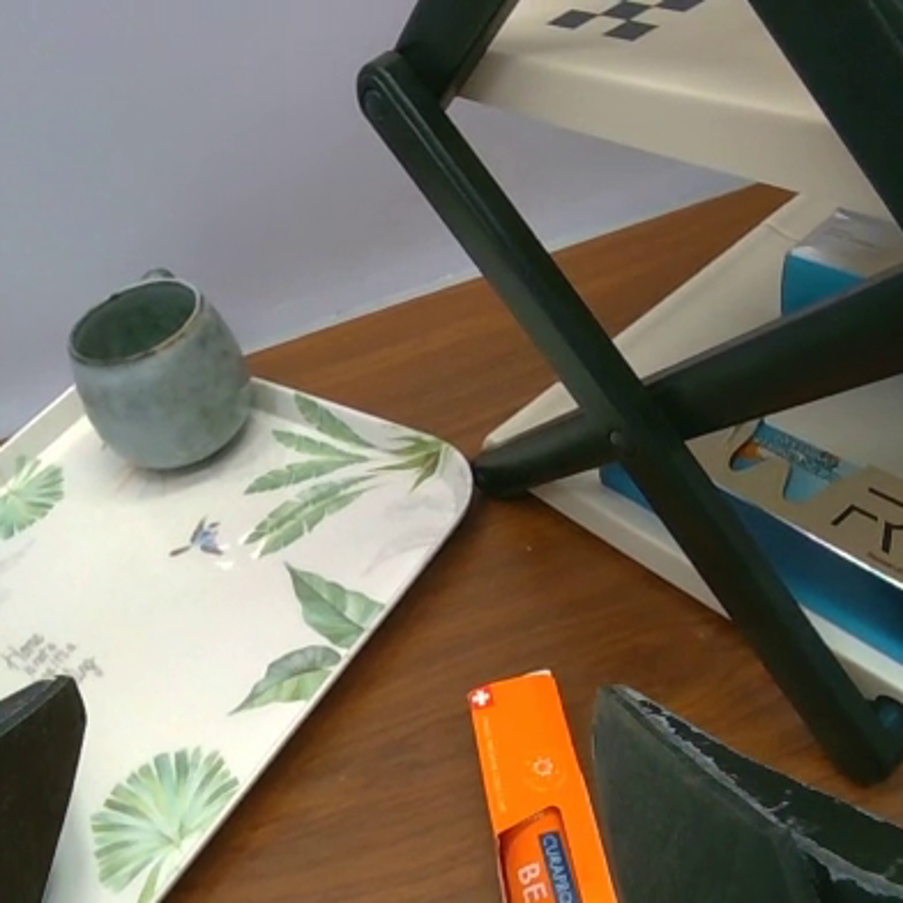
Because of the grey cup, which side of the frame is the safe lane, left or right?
Right
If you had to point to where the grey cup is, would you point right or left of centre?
Left
